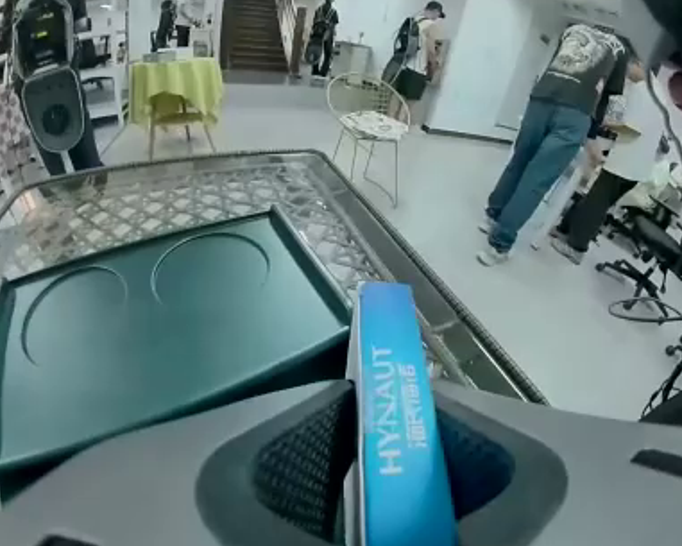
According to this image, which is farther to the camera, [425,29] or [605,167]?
[425,29]

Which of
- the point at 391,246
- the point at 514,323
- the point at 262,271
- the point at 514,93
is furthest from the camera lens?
the point at 514,93

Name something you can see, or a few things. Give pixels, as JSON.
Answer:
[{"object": "package", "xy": [405, 460]}]

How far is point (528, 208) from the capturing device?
4.045 ft

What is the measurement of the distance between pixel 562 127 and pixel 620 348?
1.305 m

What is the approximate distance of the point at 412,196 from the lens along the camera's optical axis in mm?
1881

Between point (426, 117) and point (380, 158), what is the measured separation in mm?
1778

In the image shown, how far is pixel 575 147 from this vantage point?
98.4 cm

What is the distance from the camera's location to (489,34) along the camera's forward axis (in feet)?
8.299

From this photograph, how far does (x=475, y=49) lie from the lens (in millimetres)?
2646

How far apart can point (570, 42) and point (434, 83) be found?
2.675m

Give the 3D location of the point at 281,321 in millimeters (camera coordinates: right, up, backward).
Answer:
(-39, -32, -179)

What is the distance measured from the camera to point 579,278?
1462 millimetres

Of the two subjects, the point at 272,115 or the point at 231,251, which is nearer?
the point at 231,251

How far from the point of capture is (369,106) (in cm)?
352.4

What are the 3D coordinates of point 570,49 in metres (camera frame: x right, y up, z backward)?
(1.096, 1.098, -0.773)

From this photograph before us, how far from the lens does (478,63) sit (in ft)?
9.270

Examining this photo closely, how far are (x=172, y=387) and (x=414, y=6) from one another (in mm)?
4854
